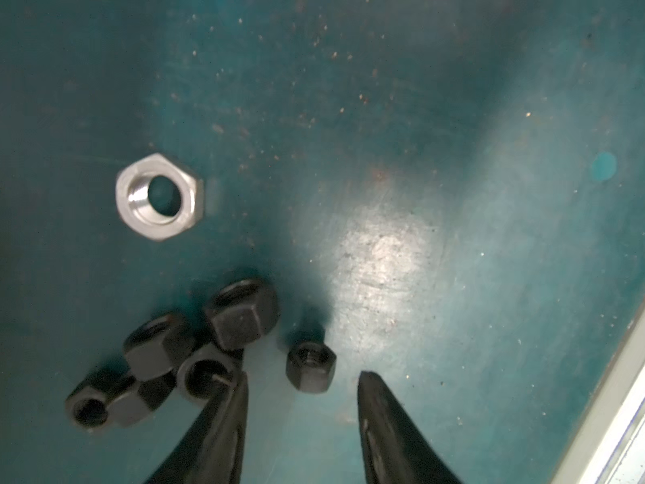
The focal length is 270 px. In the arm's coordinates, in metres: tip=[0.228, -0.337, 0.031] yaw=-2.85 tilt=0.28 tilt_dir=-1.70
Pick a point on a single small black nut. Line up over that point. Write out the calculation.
Single small black nut: at (310, 367)
Where the gripper would land: (302, 378)
Offset right in the picture ≈ 0.002 m
Offset up in the picture ≈ 0.004 m
Picture right, in the arm's axes = (cos(yaw), sin(yaw)) = (cos(-2.85), sin(-2.85)) = (-0.958, -0.287)
Picture up, in the arm's axes = (-sin(yaw), cos(yaw)) = (0.287, -0.958)
Move = offset right × picture right + offset up × picture up = 0.002 × (-0.958, -0.287) + 0.004 × (0.287, -0.958) = (-0.001, -0.004) m
New position = tip + move = (0.228, -0.337) + (-0.001, -0.004) = (0.227, -0.341) m
Length of the move = √((-0.001)² + (-0.004)²) = 0.004 m
Lined up before moving (within 0.02 m)? 0.004 < 0.02, so yes
